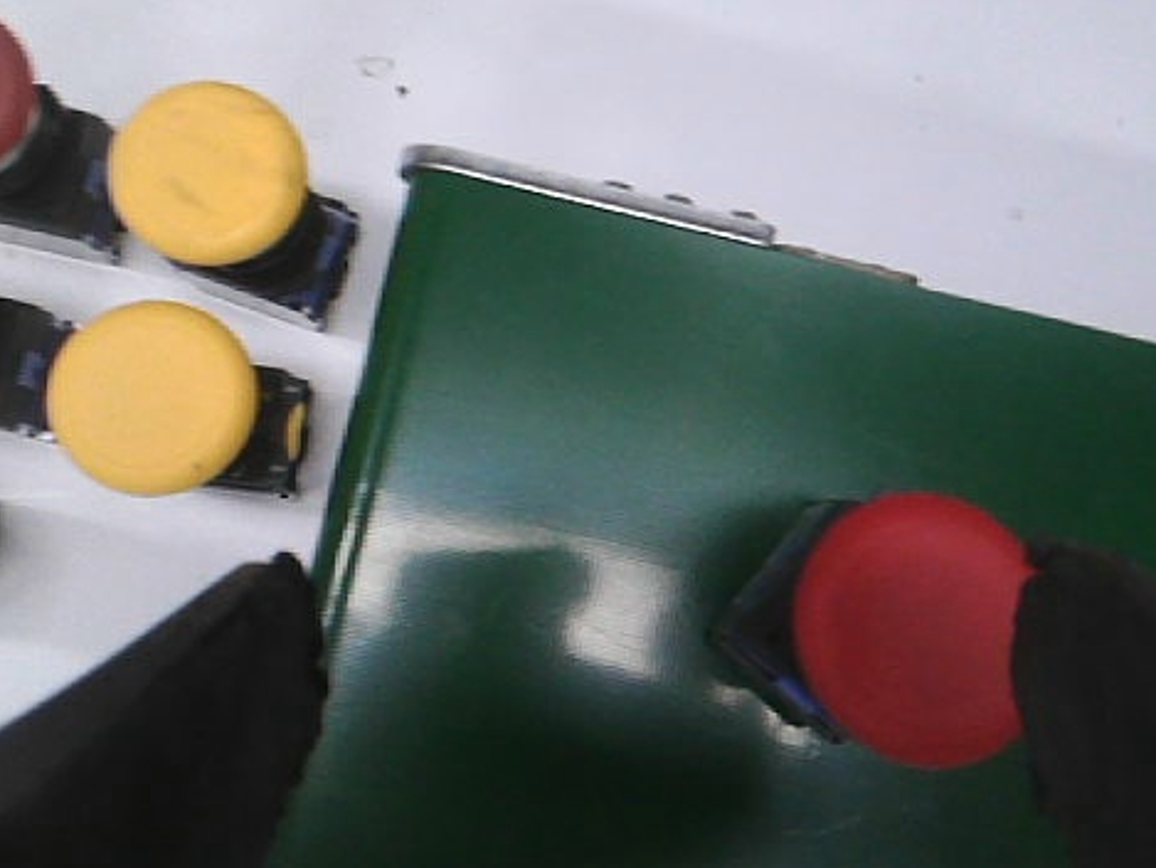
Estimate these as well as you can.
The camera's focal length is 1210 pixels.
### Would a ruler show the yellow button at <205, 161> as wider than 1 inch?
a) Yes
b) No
a

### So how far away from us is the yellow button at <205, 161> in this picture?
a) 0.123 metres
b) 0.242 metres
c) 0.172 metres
b

